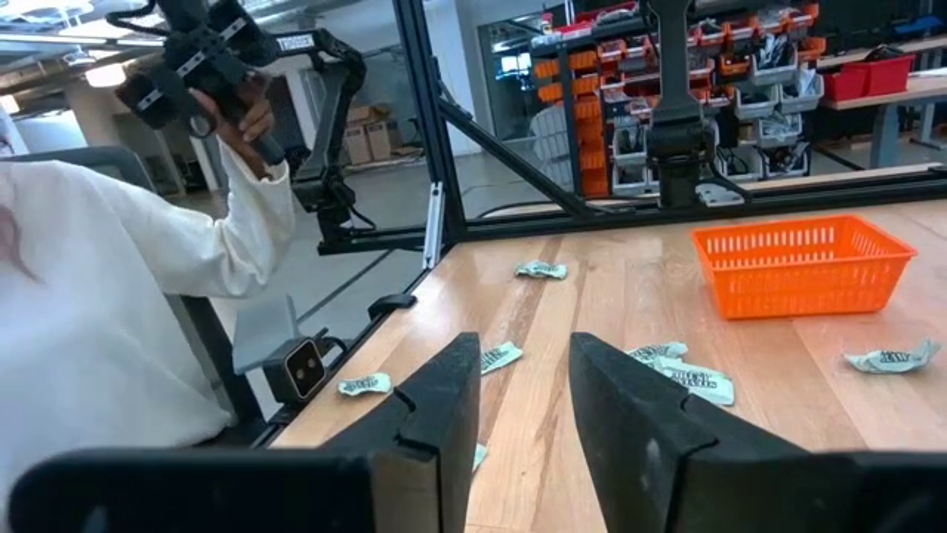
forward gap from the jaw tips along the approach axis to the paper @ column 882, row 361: 0.20 m
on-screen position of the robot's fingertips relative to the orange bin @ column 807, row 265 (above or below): below
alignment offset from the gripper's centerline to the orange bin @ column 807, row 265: 0.26 m right, then 0.08 m down
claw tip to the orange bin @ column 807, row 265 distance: 0.38 m
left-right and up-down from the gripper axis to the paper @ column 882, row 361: 0.27 m right, then 0.12 m down
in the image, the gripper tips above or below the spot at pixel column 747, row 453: above
